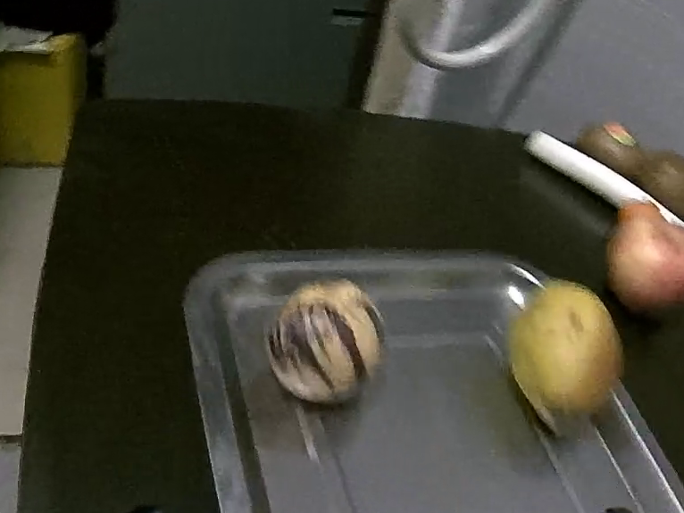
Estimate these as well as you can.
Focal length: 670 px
### Sweeping your gaze from the left side of the picture, which of the striped cream-and-purple melon at column 323, row 340 or the yellow-green pear-like fruit at column 564, row 349 would you notice earlier?
the striped cream-and-purple melon

### Suppose a light puff of air blows the striped cream-and-purple melon at column 323, row 340 slightly toward the camera's right. Do the striped cream-and-purple melon at column 323, row 340 and the yellow-green pear-like fruit at column 564, row 349 end up closer together or further apart?
closer together

